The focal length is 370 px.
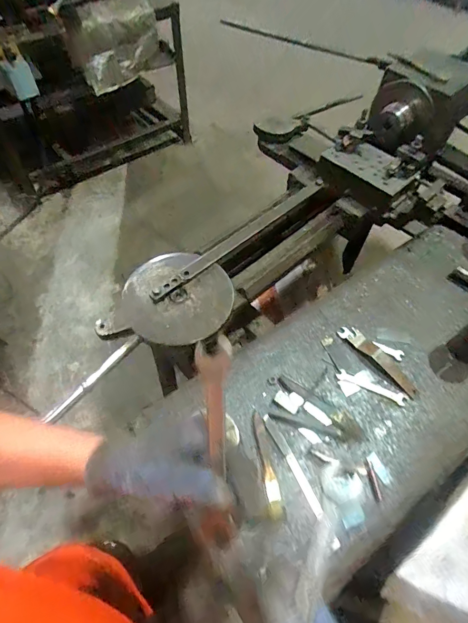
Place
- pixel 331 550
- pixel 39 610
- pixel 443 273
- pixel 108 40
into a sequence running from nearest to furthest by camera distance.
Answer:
pixel 39 610 → pixel 331 550 → pixel 443 273 → pixel 108 40

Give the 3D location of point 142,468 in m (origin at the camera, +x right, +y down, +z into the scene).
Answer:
(-0.061, 0.106, 0.251)

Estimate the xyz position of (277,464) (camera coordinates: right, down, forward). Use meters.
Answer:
(0.063, 0.220, 0.538)

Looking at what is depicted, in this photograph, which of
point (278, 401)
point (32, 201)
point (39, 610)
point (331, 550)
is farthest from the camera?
point (32, 201)

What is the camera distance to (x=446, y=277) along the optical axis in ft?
2.468

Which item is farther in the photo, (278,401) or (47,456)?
(278,401)

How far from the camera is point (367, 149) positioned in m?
0.790

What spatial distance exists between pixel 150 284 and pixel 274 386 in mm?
275

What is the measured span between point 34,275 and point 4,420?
1641mm

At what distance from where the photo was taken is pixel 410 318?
690mm

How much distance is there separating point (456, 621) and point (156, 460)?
27.8 cm

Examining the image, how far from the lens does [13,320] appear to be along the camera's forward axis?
5.610ft

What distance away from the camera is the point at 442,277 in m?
0.752

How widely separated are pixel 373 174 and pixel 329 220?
0.409 feet

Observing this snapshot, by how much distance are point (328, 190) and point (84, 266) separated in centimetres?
133.4

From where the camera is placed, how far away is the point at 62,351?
5.391 ft

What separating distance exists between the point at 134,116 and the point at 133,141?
0.182 meters

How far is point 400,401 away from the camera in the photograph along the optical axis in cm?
59.8

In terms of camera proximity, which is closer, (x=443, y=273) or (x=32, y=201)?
(x=443, y=273)

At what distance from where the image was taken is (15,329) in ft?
5.654

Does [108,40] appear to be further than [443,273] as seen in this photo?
Yes

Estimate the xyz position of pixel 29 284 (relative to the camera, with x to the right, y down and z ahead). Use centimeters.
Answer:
(-94.9, -12.5, 173.7)

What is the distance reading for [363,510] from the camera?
0.512 meters
